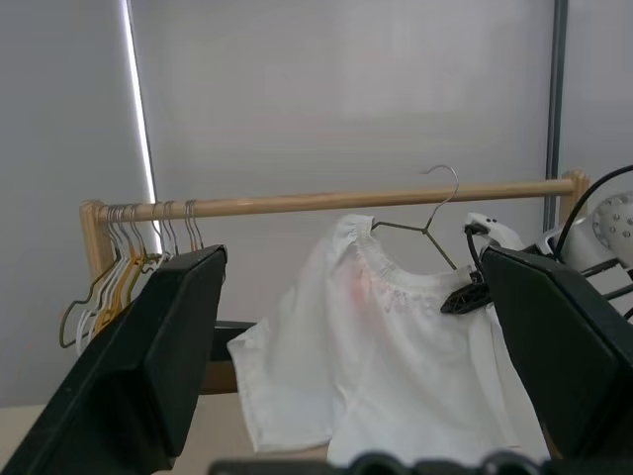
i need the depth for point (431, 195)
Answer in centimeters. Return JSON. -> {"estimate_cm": 57.6}
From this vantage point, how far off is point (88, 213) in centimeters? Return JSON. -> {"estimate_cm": 59.0}
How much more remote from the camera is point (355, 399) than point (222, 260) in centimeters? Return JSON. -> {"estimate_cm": 39.8}
